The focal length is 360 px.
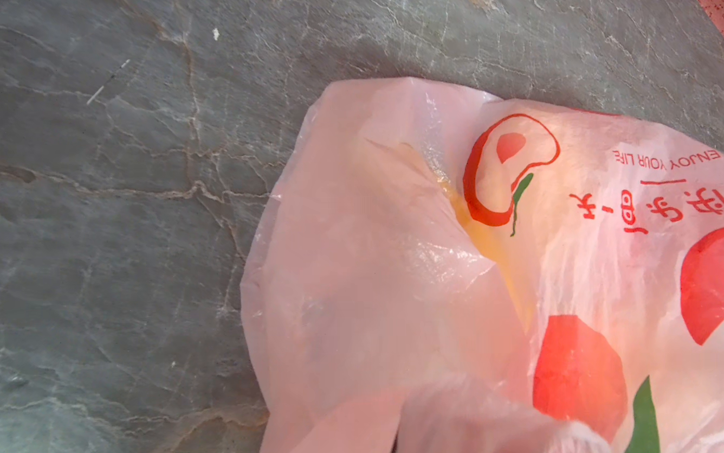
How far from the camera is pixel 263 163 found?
193 millimetres

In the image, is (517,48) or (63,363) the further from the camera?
(517,48)

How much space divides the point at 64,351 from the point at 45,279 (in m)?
0.027

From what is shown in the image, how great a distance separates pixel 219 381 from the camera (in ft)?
0.574

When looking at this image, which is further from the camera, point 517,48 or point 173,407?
point 517,48

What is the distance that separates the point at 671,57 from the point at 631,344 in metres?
0.372

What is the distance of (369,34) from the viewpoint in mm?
222

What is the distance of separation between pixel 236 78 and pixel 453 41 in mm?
142

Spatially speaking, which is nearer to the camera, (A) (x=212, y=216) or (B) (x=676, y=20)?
(A) (x=212, y=216)

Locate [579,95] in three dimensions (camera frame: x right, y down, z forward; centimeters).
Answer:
(18.2, -10.2, 28.1)

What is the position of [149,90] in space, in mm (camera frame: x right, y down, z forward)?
(-93, -57, 182)

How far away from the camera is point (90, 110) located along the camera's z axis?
174mm

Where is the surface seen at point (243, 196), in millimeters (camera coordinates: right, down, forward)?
(-55, -13, 188)

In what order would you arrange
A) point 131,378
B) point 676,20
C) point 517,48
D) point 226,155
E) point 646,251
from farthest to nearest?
1. point 676,20
2. point 517,48
3. point 226,155
4. point 131,378
5. point 646,251

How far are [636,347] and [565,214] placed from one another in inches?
2.23

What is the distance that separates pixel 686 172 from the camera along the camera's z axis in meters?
0.161

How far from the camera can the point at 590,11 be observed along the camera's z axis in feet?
0.984

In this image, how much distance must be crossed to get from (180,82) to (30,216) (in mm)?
76

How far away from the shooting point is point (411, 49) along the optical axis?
0.758 ft

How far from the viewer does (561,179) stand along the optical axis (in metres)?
0.161

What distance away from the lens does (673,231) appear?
0.476 ft

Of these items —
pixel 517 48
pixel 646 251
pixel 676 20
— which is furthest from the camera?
pixel 676 20

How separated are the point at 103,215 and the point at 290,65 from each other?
0.351ft
